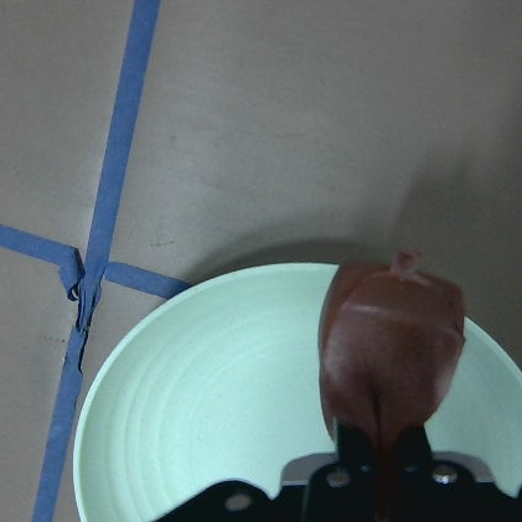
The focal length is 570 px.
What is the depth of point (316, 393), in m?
0.247
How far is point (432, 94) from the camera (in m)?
0.222
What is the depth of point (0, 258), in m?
0.251
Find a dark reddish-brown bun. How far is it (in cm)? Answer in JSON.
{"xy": [389, 344], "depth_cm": 15.1}
